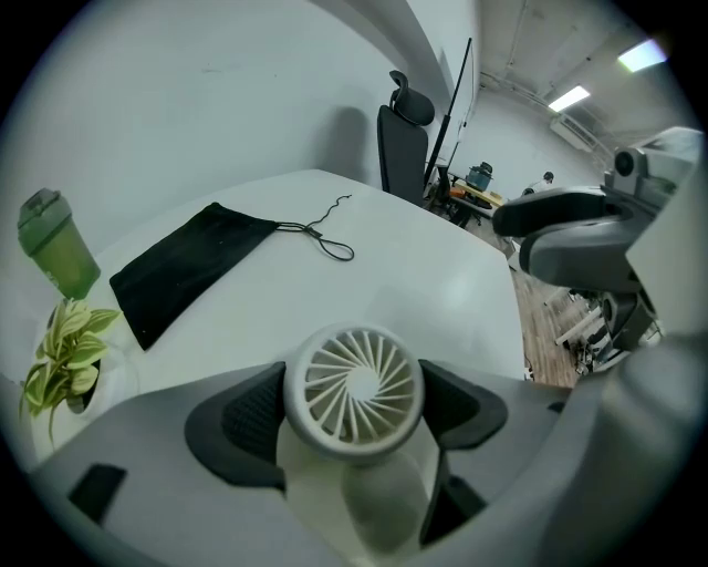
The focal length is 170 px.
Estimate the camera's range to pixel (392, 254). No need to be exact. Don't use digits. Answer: twenty-two centimetres
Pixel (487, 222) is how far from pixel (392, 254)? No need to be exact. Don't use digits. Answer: four hundred sixty-four centimetres
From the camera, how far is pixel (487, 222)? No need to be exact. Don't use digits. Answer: three hundred twenty-seven centimetres
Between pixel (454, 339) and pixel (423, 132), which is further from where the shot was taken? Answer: pixel (423, 132)
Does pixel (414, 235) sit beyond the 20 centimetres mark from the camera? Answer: yes
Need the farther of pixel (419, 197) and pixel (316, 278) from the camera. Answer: pixel (419, 197)
